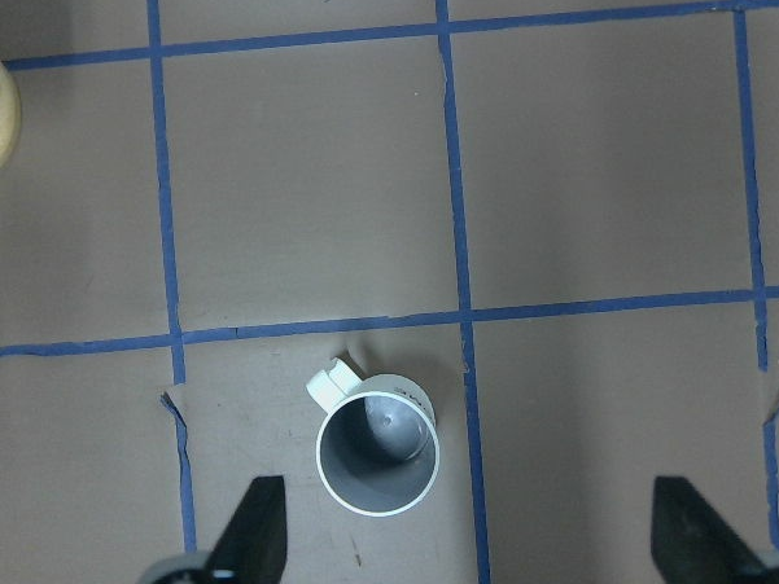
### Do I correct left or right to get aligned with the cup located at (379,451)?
left

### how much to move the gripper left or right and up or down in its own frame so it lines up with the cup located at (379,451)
47 millimetres left / 125 millimetres down

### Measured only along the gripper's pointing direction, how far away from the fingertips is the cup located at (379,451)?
approximately 323 millimetres

